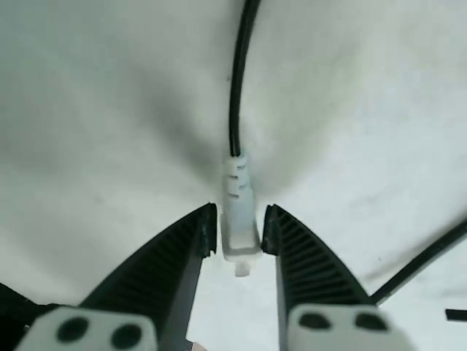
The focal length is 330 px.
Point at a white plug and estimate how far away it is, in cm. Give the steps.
Pixel: (238, 228)
Edge pixels: (221, 218), (254, 214)
Span in pixels = √((254 − 221)² + (218 − 214)²) = 33 px
Actual span ≈ 1.3 cm
Depth = focal length × actual span ÷ span in pixels = 330 × 1.3 ÷ 33 = 13.0 cm
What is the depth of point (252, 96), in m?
0.099
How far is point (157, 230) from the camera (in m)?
0.147
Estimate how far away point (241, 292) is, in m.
0.172
